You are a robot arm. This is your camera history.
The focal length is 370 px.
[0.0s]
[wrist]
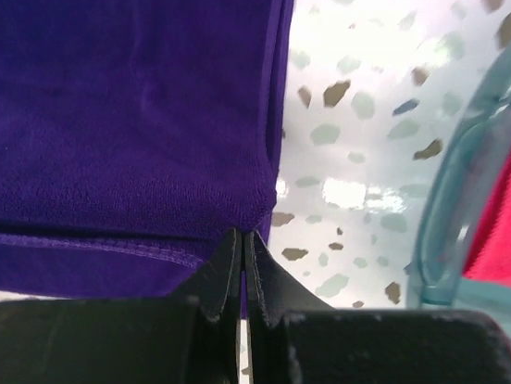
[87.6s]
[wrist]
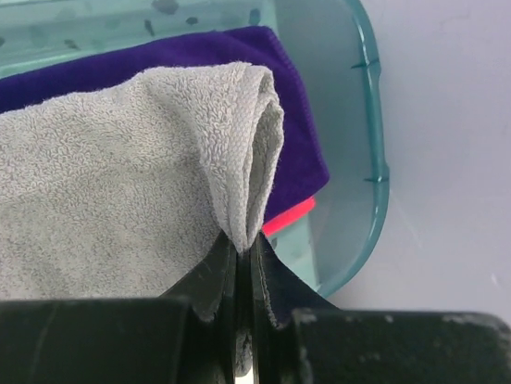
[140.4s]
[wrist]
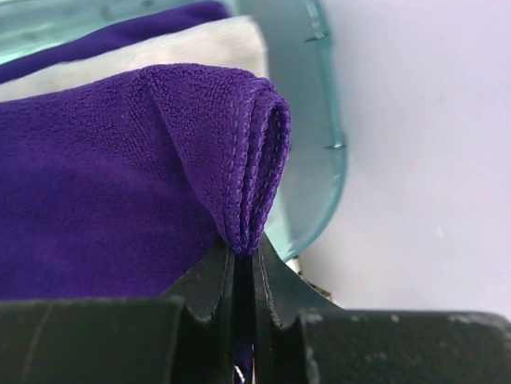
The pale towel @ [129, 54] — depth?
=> 24 centimeters.
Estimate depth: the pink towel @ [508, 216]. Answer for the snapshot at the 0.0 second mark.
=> 23 centimeters.
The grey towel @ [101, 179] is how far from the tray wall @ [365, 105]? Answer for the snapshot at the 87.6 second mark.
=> 23 centimeters.
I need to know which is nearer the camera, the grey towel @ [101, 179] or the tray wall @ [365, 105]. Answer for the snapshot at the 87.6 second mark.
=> The grey towel.
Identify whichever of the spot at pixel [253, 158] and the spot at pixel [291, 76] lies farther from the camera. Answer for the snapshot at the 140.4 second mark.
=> The spot at pixel [291, 76].
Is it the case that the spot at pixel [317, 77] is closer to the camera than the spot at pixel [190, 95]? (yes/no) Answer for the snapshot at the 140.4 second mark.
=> No.
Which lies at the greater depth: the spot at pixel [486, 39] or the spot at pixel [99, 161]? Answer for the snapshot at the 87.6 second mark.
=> The spot at pixel [486, 39].
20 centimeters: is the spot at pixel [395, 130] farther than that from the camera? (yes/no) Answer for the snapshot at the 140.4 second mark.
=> Yes.
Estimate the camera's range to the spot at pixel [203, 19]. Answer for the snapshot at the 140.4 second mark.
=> 29 centimeters.
